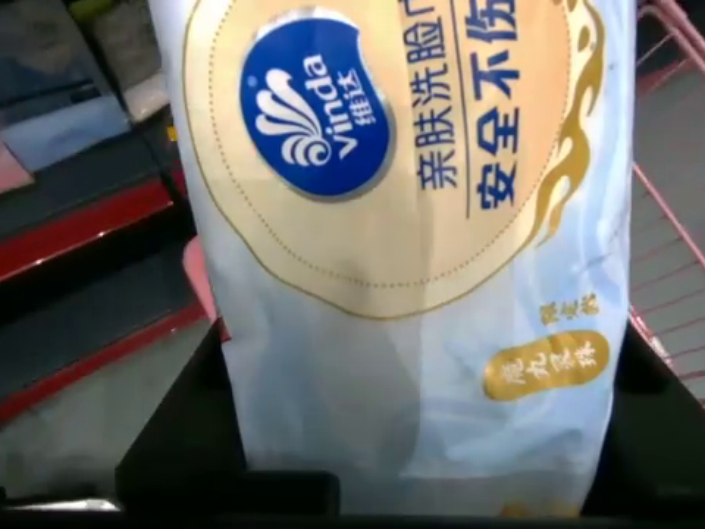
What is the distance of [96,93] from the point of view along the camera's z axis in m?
0.553

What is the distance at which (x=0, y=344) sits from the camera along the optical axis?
2.882ft

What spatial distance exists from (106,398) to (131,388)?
48 mm

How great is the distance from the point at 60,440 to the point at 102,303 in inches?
11.40

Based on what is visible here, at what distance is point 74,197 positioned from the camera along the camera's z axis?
22.20 inches

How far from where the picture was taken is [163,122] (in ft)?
1.939

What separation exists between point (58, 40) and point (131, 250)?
45.0 cm

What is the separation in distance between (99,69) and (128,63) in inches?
1.31

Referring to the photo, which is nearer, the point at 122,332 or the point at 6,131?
the point at 6,131

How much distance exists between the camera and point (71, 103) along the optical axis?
54.5 cm

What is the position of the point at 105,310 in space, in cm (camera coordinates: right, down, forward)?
(-45.8, 8.6, 91.2)

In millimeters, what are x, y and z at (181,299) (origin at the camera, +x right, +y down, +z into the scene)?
(-325, 66, 934)

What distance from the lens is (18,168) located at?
538 mm

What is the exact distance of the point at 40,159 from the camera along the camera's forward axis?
1.811ft

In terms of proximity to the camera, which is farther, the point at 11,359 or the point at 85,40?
the point at 11,359

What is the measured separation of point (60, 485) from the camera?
3.089 feet

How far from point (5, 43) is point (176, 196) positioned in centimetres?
24.7

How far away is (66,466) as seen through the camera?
0.944 metres

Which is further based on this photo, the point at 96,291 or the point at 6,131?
the point at 96,291

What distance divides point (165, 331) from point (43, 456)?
331 millimetres

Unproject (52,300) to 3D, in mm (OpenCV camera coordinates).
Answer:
(-550, 66, 904)
